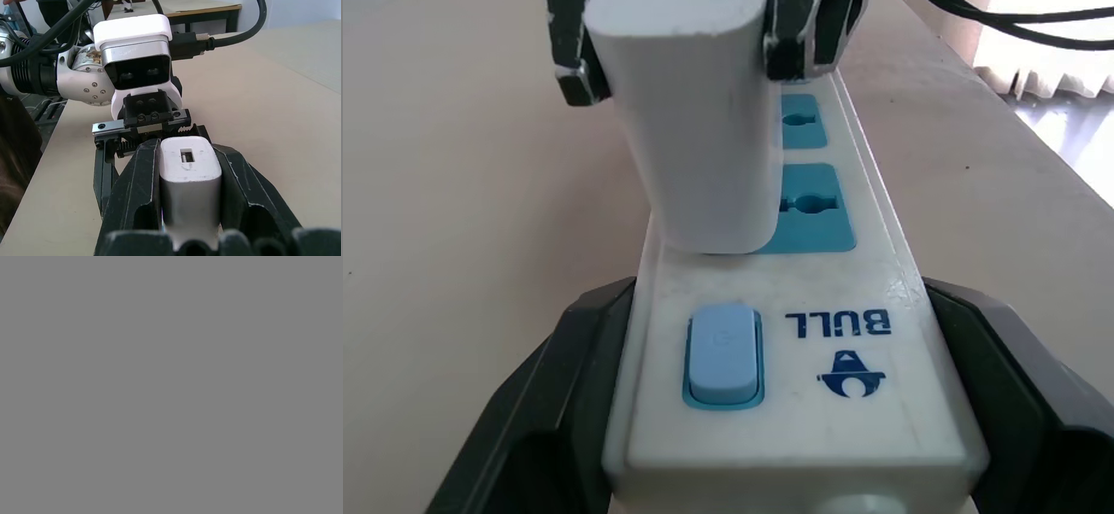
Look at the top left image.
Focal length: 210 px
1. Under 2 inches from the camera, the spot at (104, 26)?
no
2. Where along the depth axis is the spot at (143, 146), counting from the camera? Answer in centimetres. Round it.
9 centimetres
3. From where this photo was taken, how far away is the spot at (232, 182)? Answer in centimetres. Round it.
7 centimetres
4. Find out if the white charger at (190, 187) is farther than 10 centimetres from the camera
no
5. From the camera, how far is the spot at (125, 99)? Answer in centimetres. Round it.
17 centimetres
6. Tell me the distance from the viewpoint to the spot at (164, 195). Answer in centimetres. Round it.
7 centimetres
